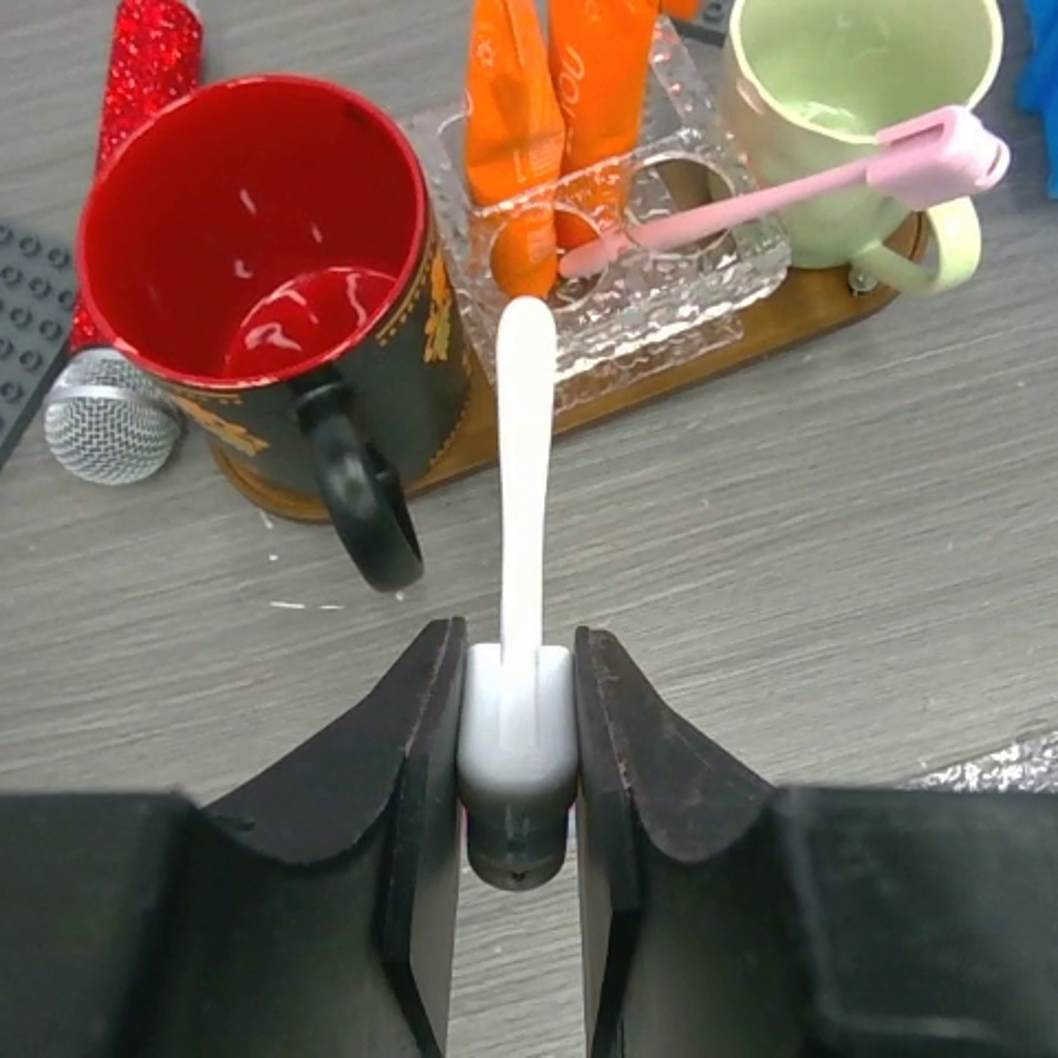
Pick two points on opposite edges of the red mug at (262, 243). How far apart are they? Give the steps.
Real size: about 13.8 cm
Endpoints: (145, 126), (452, 433)
Size in the image = sqrt((452 - 145)^2 + (433 - 126)^2) = 434 px
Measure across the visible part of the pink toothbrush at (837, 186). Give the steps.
Real size: about 13.4 cm
Endpoints: (561, 267), (999, 139)
Size in the image = sqrt((999 - 561)^2 + (267 - 139)^2) = 456 px
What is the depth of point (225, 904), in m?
0.038
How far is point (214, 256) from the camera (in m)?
0.338
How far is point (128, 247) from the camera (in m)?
0.296
